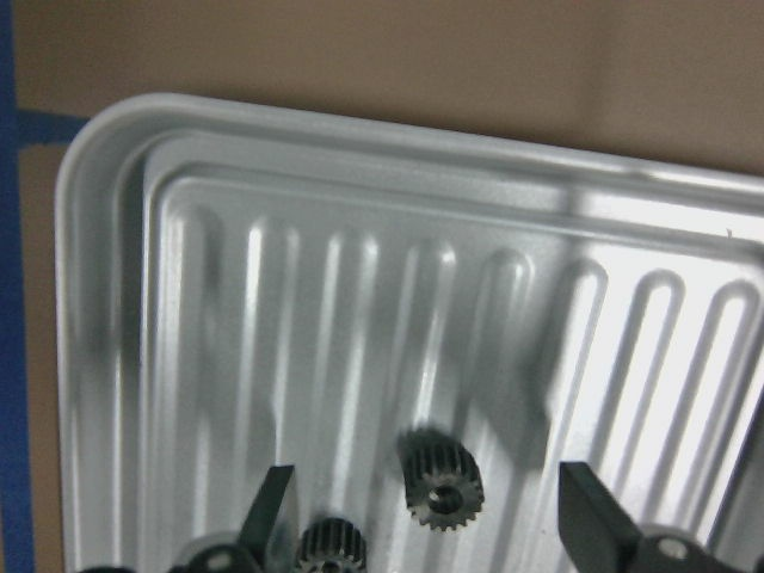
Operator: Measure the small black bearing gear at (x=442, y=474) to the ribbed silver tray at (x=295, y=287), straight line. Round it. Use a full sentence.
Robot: From the small black bearing gear at (x=442, y=474) to the ribbed silver tray at (x=295, y=287) it is 6 centimetres.
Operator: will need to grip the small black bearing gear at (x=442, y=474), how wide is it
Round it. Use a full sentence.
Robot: The width across the small black bearing gear at (x=442, y=474) works out to 2 centimetres.
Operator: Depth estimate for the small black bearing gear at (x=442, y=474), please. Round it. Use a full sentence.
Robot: Looking through the camera, the small black bearing gear at (x=442, y=474) is about 14 centimetres away.
